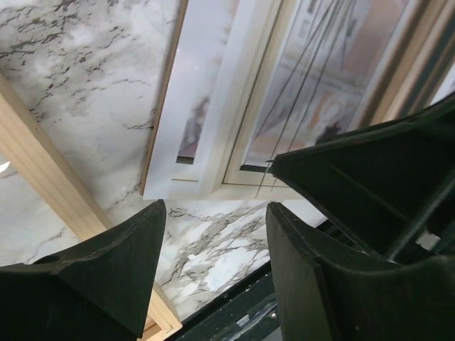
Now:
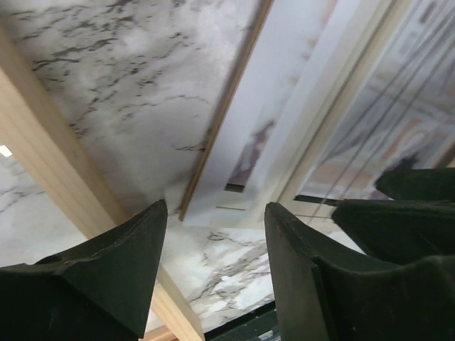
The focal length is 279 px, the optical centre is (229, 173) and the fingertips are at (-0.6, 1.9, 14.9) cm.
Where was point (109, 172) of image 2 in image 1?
[70, 152]
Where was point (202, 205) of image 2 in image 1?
[158, 179]
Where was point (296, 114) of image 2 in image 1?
[226, 90]
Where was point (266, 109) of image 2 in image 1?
[200, 87]
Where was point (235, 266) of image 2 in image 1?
[199, 243]
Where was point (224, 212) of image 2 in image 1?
[179, 185]
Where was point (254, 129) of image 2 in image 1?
[193, 105]
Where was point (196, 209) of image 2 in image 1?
[153, 183]
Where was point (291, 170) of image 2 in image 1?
[232, 141]
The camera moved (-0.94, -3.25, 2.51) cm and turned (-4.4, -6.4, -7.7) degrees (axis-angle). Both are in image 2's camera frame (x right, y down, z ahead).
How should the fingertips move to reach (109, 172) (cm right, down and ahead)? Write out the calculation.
In image 1: (70, 152)
Lens distortion: small
Without the rotation = (70, 152) rotated by (4.4, 6.4, 7.7) degrees = (113, 114)
Parallax in y = 114 − 172 = -58 px
Pixels from centre = 114 − 173 = -59 px
Depth = (focal length × move down − pixels from centre × move ahead) / parallax = (279 × (-3.25) − (-59) × 2.51) / (-58) = (-906.75 − (-148.09)) / (-58) = -758.66 / (-58) = 13.1 cm
Right of the camera = (x − centre x) × depth / focal length = (109 − 229) × 13.1 / 279 = -5.6 cm
Down from the camera = (y − centre y) × depth / focal length = (172 − 173) × 13.1 / 279 = 0.0 cm
From the fingertips = (right, down, depth) − fingertips = (-5.6, 0.0, 13.1) − (-0.6, 1.9, 14.9) = (-5.0, -1.9, -1.8) cm
Between the fingers? no
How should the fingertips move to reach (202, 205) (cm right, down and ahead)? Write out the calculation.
In image 1: (158, 179)
Lens distortion: small
Without the rotation = (158, 179) rotated by (4.4, 6.4, 7.7) degrees = (191, 150)
Parallax in y = 150 − 205 = -55 px
Pixels from centre = 150 − 173 = -23 px
Depth = (focal length × move down − pixels from centre × move ahead) / parallax = (279 × (-3.25) − (-23) × 2.51) / (-55) = (-906.75 − (-57.73)) / (-55) = -849.02 / (-55) = 15.4 cm
Right of the camera = (x − centre x) × depth / focal length = (202 − 229) × 15.4 / 279 = -1.5 cm
Down from the camera = (y − centre y) × depth / focal length = (205 − 173) × 15.4 / 279 = 1.8 cm
From the fingertips = (right, down, depth) − fingertips = (-1.5, 1.8, 15.4) − (-0.6, 1.9, 14.9) = (-0.9, -0.1, 0.5) cm
Between the fingers? yes
